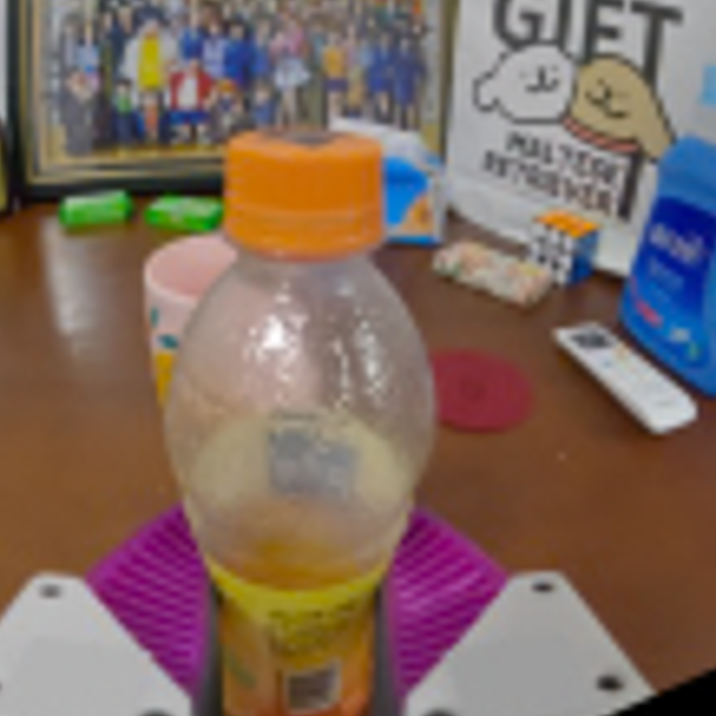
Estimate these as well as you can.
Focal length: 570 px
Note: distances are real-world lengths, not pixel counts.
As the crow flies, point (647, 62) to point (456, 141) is 0.257 metres.
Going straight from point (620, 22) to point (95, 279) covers 0.572 metres.
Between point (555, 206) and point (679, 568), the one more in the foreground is point (679, 568).
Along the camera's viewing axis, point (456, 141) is 0.642 metres out.
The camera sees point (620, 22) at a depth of 0.448 metres.
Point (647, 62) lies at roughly 0.447 metres from the camera.
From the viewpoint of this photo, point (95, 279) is 0.497 metres away.
